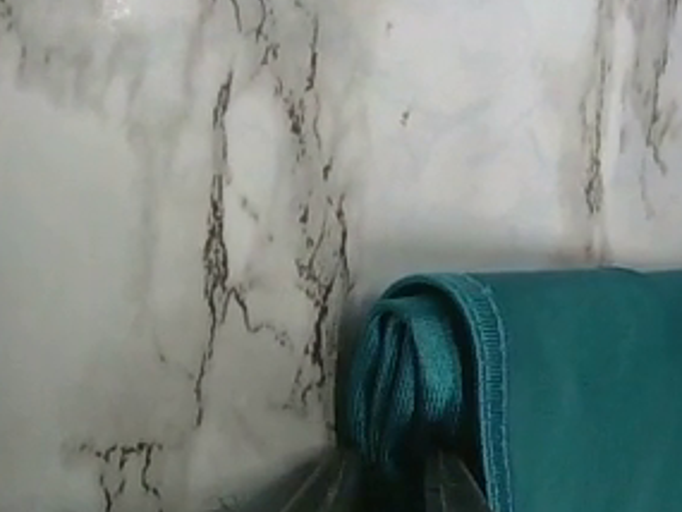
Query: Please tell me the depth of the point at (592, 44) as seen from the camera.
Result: 19.2 cm, roughly.
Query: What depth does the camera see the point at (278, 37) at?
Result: Roughly 13.7 cm.
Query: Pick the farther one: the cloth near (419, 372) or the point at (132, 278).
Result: The cloth near (419, 372), it's more distant.
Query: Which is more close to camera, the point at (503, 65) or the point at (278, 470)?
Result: The point at (278, 470), by the look of it.
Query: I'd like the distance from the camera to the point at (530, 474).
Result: I'd say 15.9 cm.
